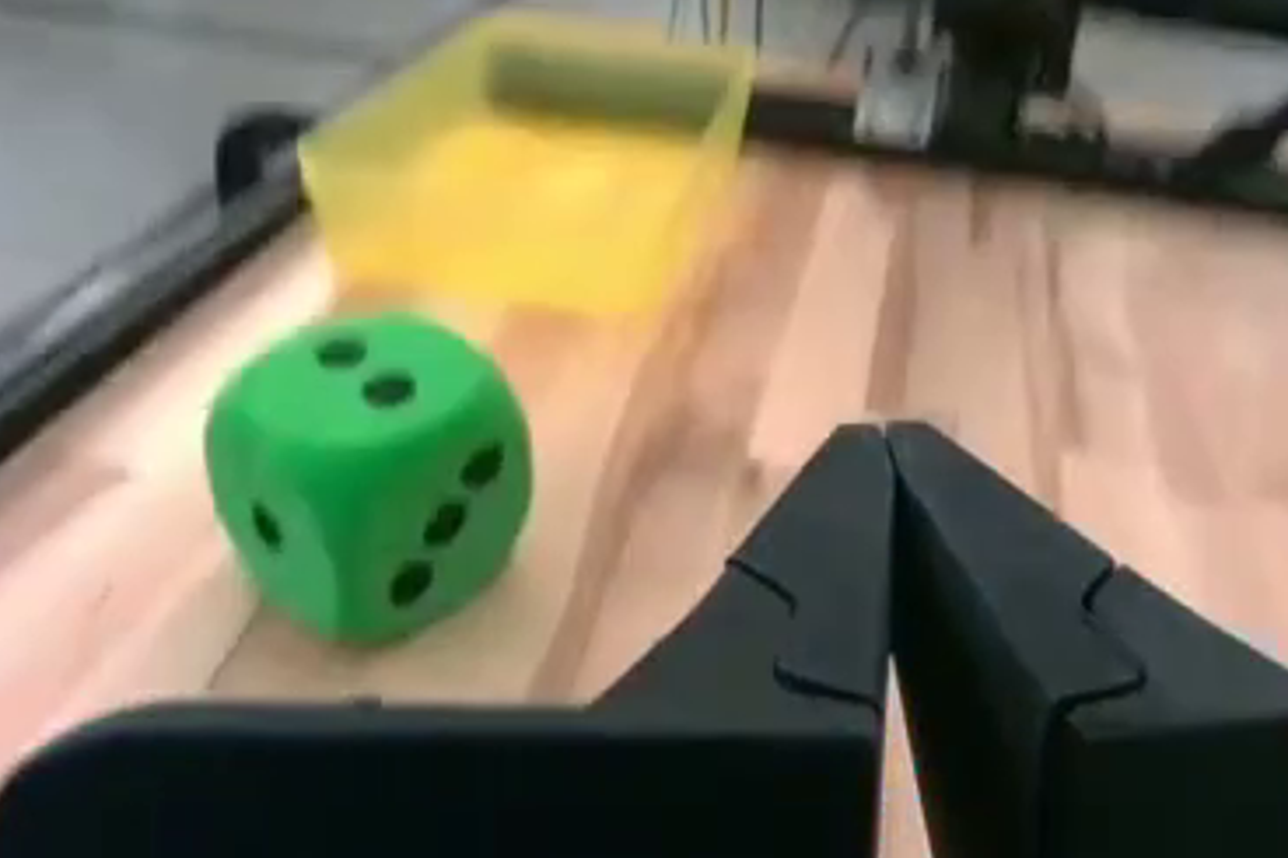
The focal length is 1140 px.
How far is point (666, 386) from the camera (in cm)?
51.0
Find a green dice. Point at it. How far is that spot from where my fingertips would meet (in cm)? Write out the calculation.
Where the fingertips would meet: at (888, 464), depth ≈ 11.0 cm
Green dice: at (365, 429), depth ≈ 34.2 cm
Forward = object depth − fingertip depth = 34.2 − 11.0 = 23.2 cm
Right of the fingertips ≈ -13.6 cm
Down from the fingertips ≈ 3.0 cm
Distance = √(forward² + right² + down²) = √(23.2² + (-13.6)² + 3.0²) = 27.1 cm
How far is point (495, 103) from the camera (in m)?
0.77
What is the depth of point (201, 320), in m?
0.52
